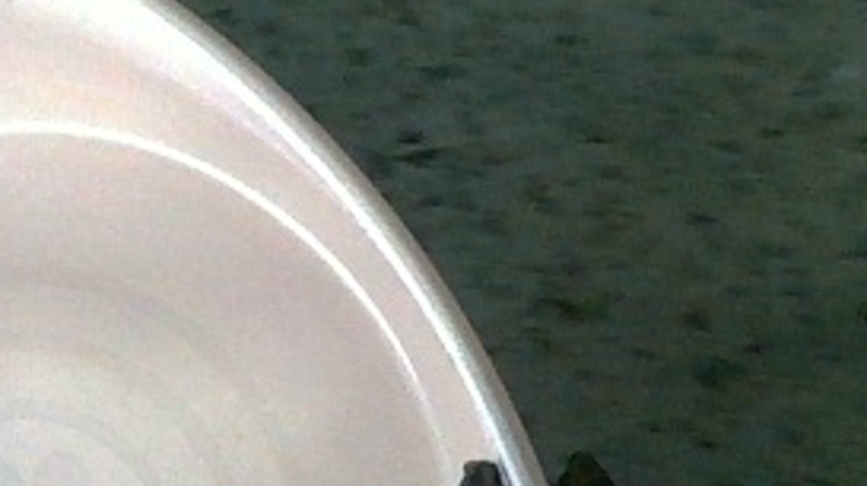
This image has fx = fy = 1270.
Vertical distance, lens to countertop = 141 millimetres
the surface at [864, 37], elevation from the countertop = 0 millimetres
